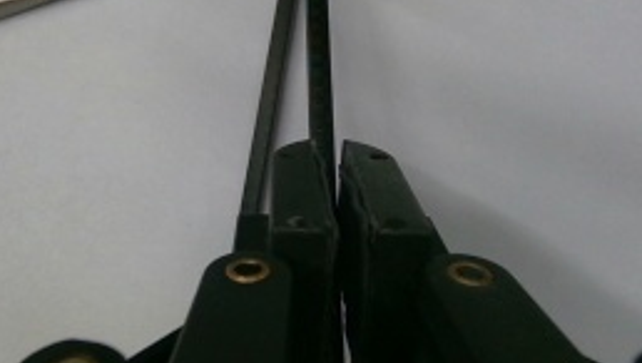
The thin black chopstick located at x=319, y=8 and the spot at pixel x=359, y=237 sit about 7.6 cm from each other.
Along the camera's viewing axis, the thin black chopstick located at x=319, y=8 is 13.5 cm out.
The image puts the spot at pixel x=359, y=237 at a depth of 8.0 cm.
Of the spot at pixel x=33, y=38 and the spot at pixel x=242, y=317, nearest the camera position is the spot at pixel x=242, y=317.
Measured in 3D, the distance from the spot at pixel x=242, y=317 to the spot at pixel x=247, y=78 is 10.4 cm.
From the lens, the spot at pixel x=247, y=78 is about 15.4 cm away.
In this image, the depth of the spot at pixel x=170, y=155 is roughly 14.6 cm.
